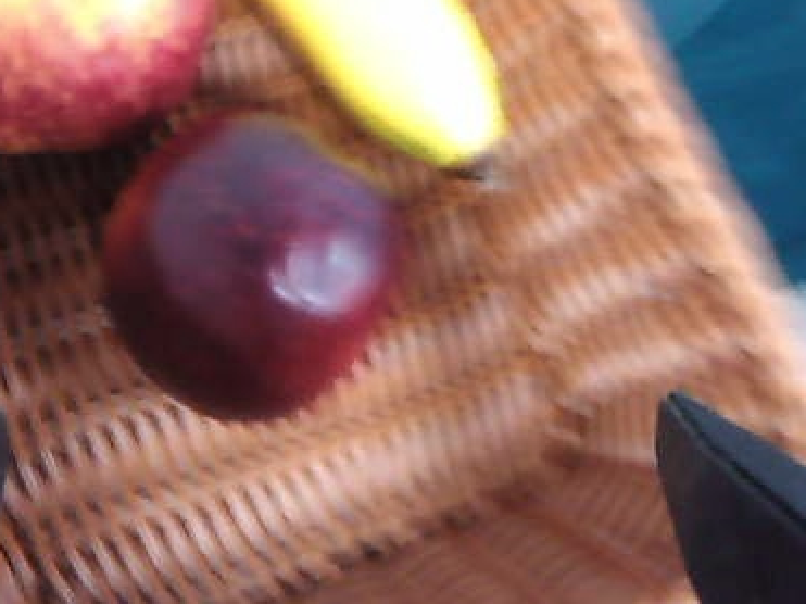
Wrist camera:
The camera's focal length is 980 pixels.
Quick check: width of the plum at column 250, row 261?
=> 0.059 m.
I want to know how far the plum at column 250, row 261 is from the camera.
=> 0.184 m.
